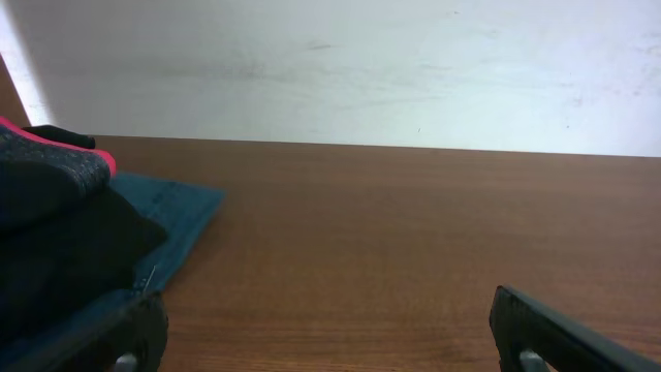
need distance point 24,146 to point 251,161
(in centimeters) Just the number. 29.8
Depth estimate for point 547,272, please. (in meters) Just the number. 0.350
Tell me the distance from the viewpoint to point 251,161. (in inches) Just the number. 21.7
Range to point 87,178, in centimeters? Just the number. 27.9
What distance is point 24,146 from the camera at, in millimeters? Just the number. 284
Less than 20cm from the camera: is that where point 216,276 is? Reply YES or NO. NO.
